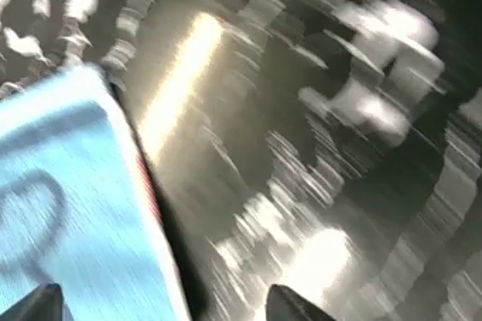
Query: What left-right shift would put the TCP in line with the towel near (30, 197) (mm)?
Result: Left: 61 mm.
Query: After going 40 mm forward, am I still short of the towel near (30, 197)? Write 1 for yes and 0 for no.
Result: 1
